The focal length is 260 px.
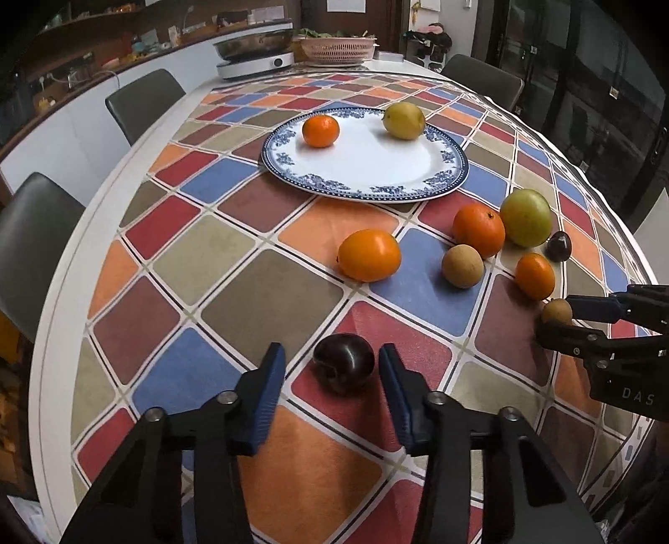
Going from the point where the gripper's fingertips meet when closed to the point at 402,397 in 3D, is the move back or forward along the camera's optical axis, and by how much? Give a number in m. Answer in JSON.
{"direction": "back", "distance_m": 0.050}

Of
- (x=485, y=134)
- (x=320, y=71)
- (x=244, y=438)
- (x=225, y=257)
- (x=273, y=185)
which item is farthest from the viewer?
(x=320, y=71)

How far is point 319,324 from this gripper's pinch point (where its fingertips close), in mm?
21

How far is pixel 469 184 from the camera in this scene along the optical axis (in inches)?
8.77

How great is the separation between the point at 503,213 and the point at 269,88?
0.548 meters

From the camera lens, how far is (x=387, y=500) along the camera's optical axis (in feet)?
0.302

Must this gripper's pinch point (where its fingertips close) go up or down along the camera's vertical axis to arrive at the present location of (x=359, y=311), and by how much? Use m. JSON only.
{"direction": "up", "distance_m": 0.019}

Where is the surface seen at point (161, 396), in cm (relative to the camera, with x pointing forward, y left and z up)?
(11.9, 10.2, -6.7)

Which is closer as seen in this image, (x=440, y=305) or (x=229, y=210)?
(x=440, y=305)

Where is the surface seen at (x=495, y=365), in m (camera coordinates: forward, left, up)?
(0.127, -0.099, -0.049)

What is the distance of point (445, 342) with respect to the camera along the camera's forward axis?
0.451 feet

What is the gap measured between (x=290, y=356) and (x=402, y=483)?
0.092 metres

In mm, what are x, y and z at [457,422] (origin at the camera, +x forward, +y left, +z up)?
(63, -38, -41)

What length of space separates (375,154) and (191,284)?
21.3 centimetres

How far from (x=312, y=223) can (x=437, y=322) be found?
114 millimetres

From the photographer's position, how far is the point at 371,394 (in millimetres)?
124

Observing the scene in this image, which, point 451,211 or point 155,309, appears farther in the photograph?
point 451,211

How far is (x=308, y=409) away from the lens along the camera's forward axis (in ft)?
0.393

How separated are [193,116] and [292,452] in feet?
1.841

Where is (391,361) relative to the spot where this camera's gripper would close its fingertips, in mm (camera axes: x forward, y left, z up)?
(-28, -25, 3)

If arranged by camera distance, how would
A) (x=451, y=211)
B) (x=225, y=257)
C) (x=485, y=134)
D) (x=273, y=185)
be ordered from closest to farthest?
(x=225, y=257), (x=451, y=211), (x=273, y=185), (x=485, y=134)

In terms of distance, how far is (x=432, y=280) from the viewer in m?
0.161

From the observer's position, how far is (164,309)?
0.496ft

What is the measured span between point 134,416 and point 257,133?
335mm

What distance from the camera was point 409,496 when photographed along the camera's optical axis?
0.092 metres

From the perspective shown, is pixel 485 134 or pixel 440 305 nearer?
pixel 440 305

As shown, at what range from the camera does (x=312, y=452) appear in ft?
0.353
